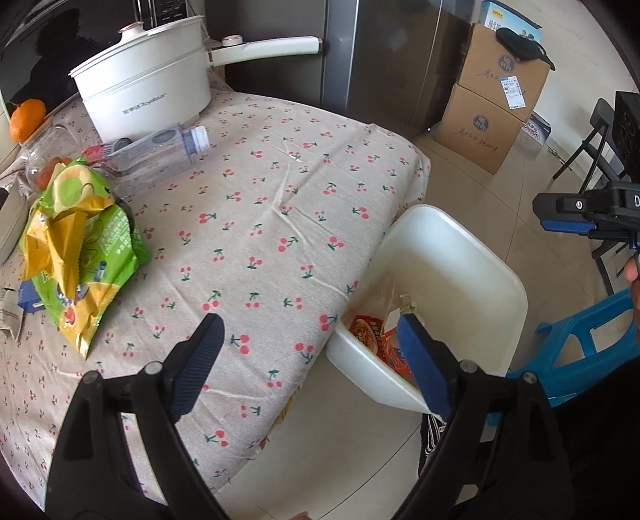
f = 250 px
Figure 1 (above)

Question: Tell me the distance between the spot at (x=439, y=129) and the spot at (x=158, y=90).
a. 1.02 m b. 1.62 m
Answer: a.

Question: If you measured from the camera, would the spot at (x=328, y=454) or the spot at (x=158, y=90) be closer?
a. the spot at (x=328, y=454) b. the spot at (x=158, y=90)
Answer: b.

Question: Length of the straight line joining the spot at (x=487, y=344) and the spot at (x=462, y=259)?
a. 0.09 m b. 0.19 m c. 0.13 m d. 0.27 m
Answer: c.

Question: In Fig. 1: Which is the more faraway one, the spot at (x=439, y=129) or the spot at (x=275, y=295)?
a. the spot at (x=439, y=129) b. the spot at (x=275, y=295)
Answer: a.

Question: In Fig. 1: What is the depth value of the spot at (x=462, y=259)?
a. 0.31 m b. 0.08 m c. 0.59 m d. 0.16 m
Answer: a.

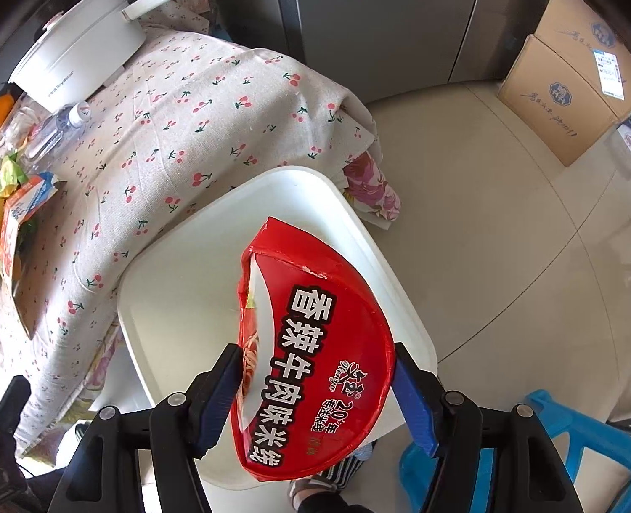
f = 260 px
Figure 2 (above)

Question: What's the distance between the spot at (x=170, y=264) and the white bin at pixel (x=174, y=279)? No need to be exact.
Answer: 0.02 m

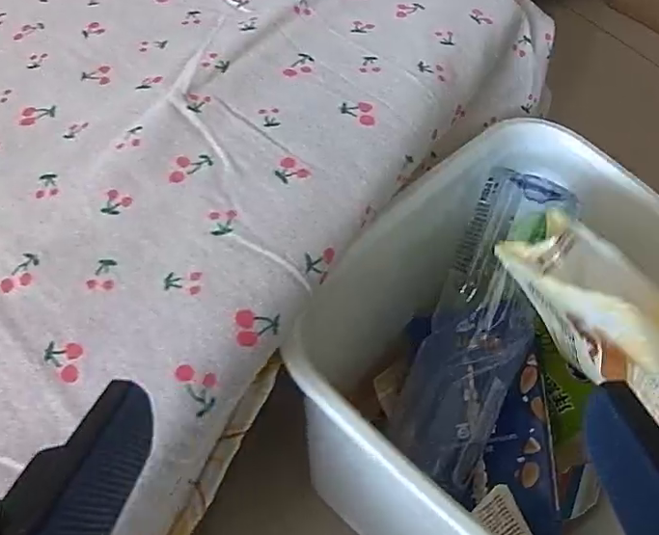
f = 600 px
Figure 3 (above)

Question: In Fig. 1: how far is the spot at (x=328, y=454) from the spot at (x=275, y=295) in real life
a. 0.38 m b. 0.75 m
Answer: a.

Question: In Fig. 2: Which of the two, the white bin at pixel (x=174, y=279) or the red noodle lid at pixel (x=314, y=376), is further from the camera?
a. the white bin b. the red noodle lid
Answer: a.

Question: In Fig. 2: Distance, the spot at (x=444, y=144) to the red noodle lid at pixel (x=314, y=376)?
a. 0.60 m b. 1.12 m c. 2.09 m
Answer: a.

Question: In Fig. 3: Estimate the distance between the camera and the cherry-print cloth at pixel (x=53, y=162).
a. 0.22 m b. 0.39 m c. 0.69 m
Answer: a.

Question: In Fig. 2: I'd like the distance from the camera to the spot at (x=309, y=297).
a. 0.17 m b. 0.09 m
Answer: b.

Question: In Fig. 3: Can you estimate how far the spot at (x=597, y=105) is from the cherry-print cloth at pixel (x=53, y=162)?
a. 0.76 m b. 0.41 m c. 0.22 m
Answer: a.

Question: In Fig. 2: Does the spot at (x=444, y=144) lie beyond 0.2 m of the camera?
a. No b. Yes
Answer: b.

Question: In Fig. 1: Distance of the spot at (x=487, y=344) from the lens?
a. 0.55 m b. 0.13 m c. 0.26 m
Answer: c.

